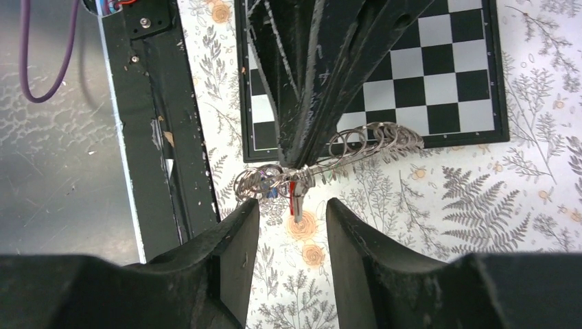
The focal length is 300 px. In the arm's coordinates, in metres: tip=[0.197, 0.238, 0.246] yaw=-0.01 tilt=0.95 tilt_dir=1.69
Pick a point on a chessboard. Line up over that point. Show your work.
Chessboard: pixel (433, 90)
Going straight down, the gripper lands at: (326, 193)
Gap right in the picture ≈ 0.129 m
Gap up in the picture ≈ 0.121 m
Picture right, in the arm's axes = (cos(yaw), sin(yaw)) = (cos(-0.01), sin(-0.01)) = (1.000, -0.010)
Picture up, in the arm's axes = (-sin(yaw), cos(yaw)) = (0.010, 1.000)
Move = gap right × picture right + gap up × picture up = 0.129 × (1.000, -0.010) + 0.121 × (0.010, 1.000) = (0.130, 0.120) m
Goal = tip + move = (0.197, 0.238) + (0.130, 0.120) = (0.327, 0.358) m
Distance to move = √(0.130² + 0.120²) = 0.177 m
Lined up before the move (within 0.02 m)? 0.177 ≥ 0.02, so no
